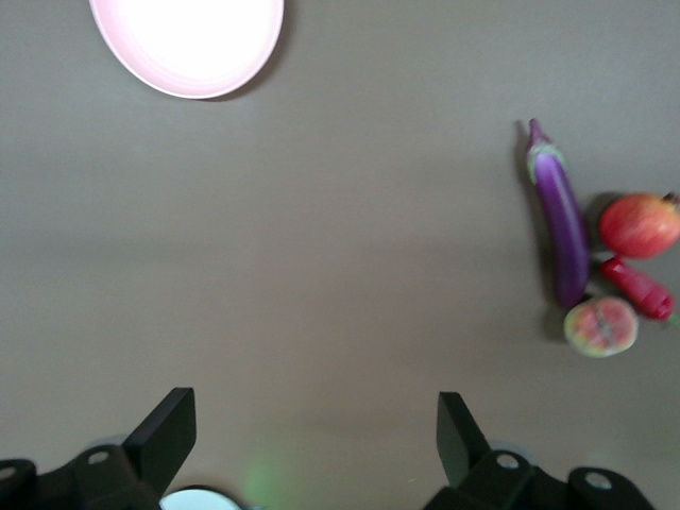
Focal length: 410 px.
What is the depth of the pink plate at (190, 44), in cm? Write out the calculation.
True size: about 17.1 cm
Edges: (109, 49), (273, 49)
Apparent size = 273 - 109 = 164 px
Depth = focal length * true size / apparent size = 410 * 17.1 / 164 = 42.8 cm
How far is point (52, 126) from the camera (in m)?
0.480
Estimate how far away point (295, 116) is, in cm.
47.9
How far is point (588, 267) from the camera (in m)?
0.503
